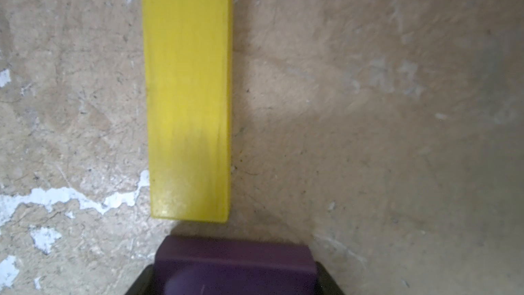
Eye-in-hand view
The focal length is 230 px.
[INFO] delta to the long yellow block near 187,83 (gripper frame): 15 mm to the left, 71 mm up, 15 mm forward
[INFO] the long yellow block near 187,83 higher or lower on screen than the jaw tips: higher
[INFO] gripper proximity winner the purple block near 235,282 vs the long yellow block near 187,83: the purple block
